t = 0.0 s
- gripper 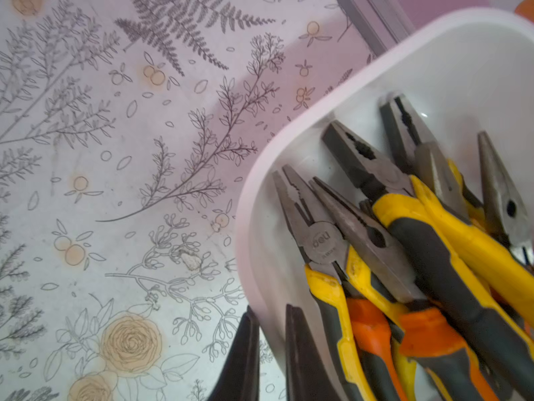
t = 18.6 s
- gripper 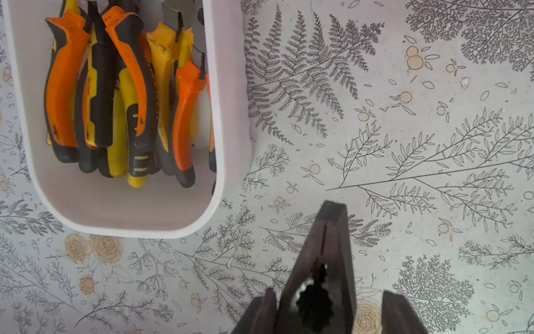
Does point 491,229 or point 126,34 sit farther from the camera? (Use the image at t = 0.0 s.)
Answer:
Point 126,34
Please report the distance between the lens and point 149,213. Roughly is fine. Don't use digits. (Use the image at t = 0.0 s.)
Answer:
Fifteen centimetres
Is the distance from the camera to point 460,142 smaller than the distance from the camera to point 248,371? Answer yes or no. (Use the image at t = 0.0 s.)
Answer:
No
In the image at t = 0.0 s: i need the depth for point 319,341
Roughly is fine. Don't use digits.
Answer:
Twelve centimetres
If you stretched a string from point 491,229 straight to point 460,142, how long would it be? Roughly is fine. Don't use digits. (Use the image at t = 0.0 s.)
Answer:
Five centimetres
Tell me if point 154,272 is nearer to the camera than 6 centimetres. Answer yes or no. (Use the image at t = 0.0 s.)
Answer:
No
